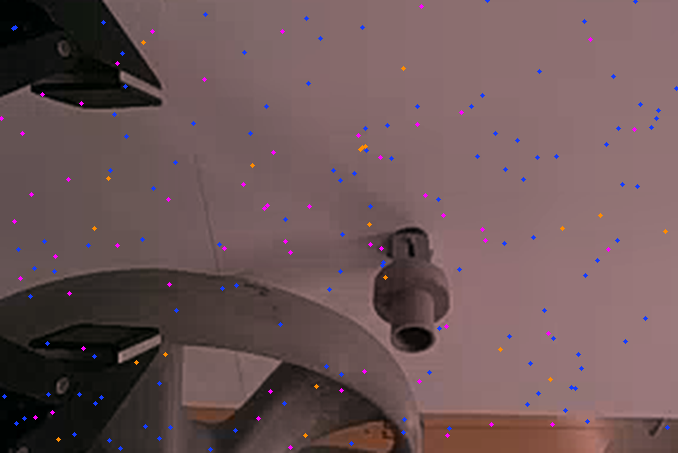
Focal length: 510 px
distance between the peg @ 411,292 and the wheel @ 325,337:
19.8 cm
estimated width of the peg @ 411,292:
6.6 cm
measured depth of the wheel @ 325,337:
24.6 cm
